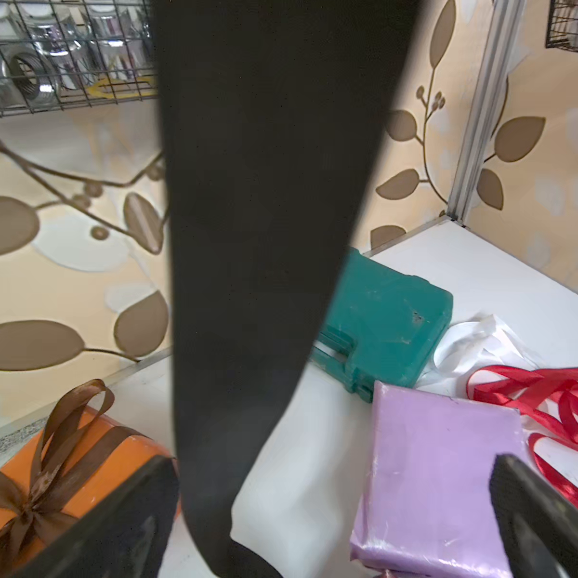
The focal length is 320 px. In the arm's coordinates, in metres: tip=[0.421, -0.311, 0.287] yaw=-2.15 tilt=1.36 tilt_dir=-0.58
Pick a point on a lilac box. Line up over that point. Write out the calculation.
Lilac box: pixel (426, 528)
Going straight down, the gripper lands: below the image
Error right in the image ≈ 0.072 m
Error up in the image ≈ 0.041 m
Image right, in the arm's axes = (cos(yaw), sin(yaw)) = (cos(-2.15), sin(-2.15)) = (-0.547, -0.837)
Image up, in the arm's axes = (-sin(yaw), cos(yaw)) = (0.837, -0.547)
Move = error right · image right + error up · image up = 0.072 · (-0.547, -0.837) + 0.041 · (0.837, -0.547) = (-0.005, -0.083) m
Goal = tip + move = (0.421, -0.311) + (-0.005, -0.083) = (0.416, -0.394) m
Distance to move = √((-0.005)² + (-0.083)²) = 0.083 m
Lined up already (within 0.02 m)? 0.083 ≥ 0.02, so no
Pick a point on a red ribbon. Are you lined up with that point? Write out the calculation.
Red ribbon: pixel (554, 384)
Going straight down, the gripper lands: below the image
Error right in the image ≈ 0.264 m
Error up in the image ≈ 0.188 m
Image right, in the arm's axes = (cos(yaw), sin(yaw)) = (cos(-2.15), sin(-2.15)) = (-0.547, -0.837)
Image up, in the arm's axes = (-sin(yaw), cos(yaw)) = (0.837, -0.547)
Move = error right · image right + error up · image up = 0.264 · (-0.547, -0.837) + 0.188 · (0.837, -0.547) = (0.013, -0.324) m
Goal = tip + move = (0.421, -0.311) + (0.013, -0.324) = (0.434, -0.635) m
Distance to move = √(0.013² + (-0.324)²) = 0.324 m
Lined up (within 0.02 m)? 0.324 ≥ 0.02, so no
